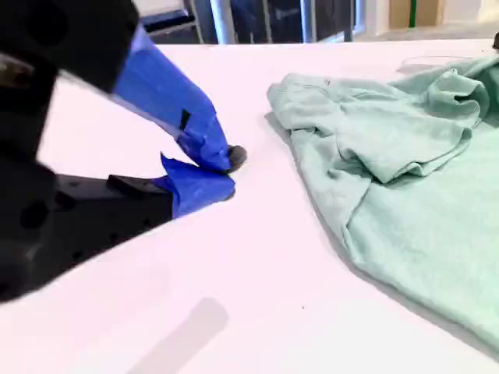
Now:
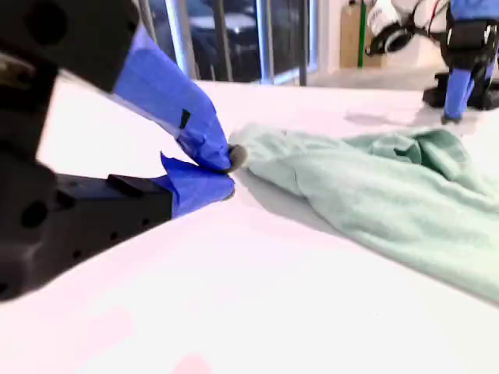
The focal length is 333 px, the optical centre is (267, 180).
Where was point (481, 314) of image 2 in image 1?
out of view
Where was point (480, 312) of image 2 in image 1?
out of view
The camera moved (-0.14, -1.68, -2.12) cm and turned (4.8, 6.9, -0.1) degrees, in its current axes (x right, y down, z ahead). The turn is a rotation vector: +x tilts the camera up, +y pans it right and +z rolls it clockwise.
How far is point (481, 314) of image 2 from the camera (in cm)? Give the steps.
Same point in image 1: out of view, so can't triangulate
Depth ≈ 15.4 cm
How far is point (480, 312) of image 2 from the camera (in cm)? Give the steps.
Same point in image 1: out of view, so can't triangulate
Depth ≈ 15.5 cm
